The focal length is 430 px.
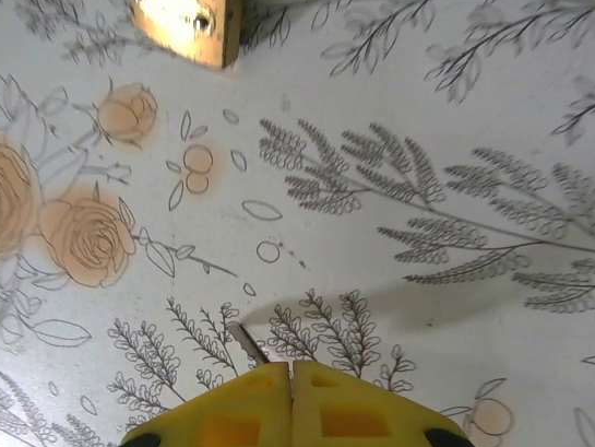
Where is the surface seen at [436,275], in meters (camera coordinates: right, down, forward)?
(0.034, 0.013, 0.107)

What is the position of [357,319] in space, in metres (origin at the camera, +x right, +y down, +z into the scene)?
(0.016, 0.025, 0.111)

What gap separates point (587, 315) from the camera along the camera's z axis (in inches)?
3.96

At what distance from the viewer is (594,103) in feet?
0.324

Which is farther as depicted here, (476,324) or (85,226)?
(85,226)

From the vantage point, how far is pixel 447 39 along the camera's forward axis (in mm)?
104

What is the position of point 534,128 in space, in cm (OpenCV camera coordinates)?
(5.6, -2.2, 10.1)

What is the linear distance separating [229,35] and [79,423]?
0.122 meters

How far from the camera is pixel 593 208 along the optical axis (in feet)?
0.326

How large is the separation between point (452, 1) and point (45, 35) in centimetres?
11.7

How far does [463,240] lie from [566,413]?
47 mm

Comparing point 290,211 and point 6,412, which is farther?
point 6,412

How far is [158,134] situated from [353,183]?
5.7 cm

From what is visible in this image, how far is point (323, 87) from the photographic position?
4.36 inches

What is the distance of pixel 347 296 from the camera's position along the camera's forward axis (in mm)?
111

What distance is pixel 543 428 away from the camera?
0.103 m

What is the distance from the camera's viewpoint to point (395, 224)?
10.8cm

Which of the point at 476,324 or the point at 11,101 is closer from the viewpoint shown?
the point at 476,324

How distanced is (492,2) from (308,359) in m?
0.100

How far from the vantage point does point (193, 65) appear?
11.7 centimetres

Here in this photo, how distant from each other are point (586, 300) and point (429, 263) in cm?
3.6
